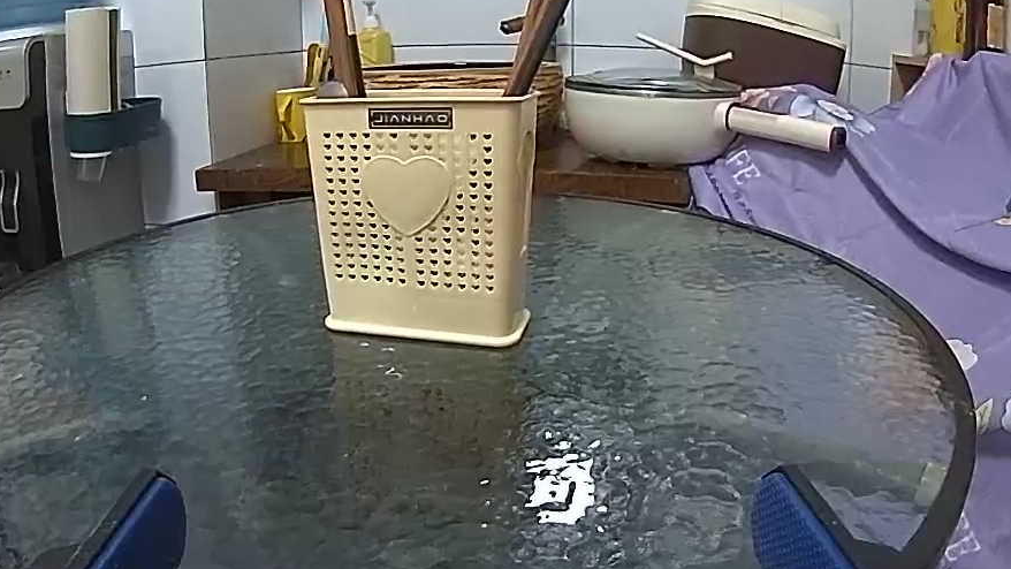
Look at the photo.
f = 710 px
If the robot picked up the cream perforated utensil holder at <418, 175>, which horizontal direction would it need to carry it to reach the purple flowered cloth at <974, 196>? Right
Imagine someone sliding the purple flowered cloth at <974, 196> over to the white pan at <648, 118>. Right or left, in the image? Left
Is the cream perforated utensil holder at <418, 175> narrow enough for gripper fingers that max out at 7 cm? (yes/no) No
hey, quick one: if someone slid the purple flowered cloth at <974, 196> over to the cream perforated utensil holder at <418, 175>, would it be getting closer to the camera or farther from it? Closer
Benchmarked against the cream perforated utensil holder at <418, 175>, is the white pan at <648, 118> farther or closer from the viewer's standpoint? Farther
